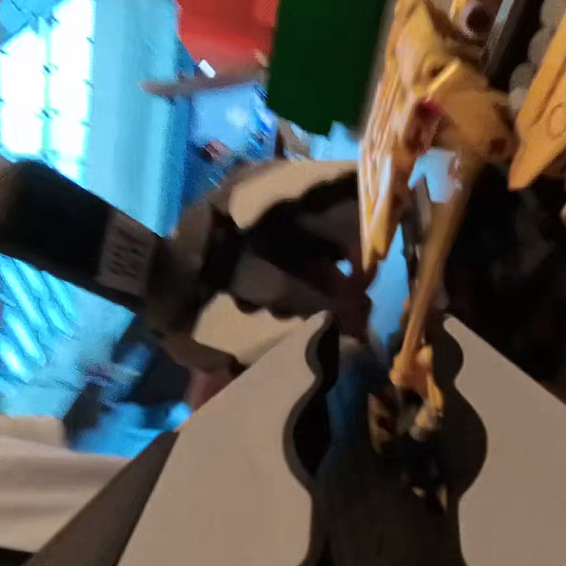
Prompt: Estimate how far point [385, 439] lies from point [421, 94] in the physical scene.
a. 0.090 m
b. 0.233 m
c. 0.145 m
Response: c. 0.145 m

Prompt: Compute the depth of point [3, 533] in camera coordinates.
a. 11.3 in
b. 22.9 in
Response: a. 11.3 in

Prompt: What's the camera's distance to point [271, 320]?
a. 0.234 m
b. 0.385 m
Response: a. 0.234 m

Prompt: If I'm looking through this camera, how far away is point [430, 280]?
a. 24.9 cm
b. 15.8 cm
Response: b. 15.8 cm

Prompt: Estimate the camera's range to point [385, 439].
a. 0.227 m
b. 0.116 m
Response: a. 0.227 m

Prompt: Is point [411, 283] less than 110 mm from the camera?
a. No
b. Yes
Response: a. No

